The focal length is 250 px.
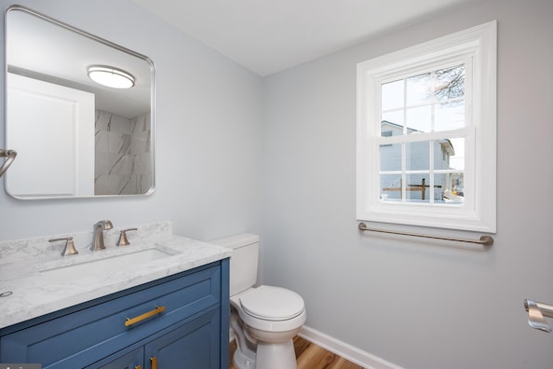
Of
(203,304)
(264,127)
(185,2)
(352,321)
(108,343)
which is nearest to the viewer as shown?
(108,343)

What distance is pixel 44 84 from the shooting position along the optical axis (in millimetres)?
1159

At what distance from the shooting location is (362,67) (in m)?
1.79

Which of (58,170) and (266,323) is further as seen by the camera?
(266,323)

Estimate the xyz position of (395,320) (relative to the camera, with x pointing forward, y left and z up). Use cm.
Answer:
(167, -78, -89)

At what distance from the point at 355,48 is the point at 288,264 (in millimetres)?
1765

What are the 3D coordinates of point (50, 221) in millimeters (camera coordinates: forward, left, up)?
(1169, 1054, -172)

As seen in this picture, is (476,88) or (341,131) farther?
(341,131)

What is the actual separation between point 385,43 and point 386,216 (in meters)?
1.16

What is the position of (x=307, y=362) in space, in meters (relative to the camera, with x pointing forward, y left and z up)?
(1.79, -0.22, -1.26)

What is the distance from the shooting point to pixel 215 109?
1.92 meters

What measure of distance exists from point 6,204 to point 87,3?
105 centimetres

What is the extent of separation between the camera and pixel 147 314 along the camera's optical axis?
968 millimetres

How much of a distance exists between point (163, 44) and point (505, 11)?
1.93m

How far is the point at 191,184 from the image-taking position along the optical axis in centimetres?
175

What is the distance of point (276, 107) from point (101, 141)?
1396 millimetres

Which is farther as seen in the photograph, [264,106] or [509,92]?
[264,106]

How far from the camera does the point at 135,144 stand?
1479 mm

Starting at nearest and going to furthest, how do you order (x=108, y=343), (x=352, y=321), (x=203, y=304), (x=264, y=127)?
(x=108, y=343) < (x=203, y=304) < (x=352, y=321) < (x=264, y=127)

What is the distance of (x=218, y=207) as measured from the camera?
6.39 feet

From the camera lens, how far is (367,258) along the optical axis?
1.78 meters

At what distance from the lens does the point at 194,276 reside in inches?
45.5

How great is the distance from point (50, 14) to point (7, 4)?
14cm
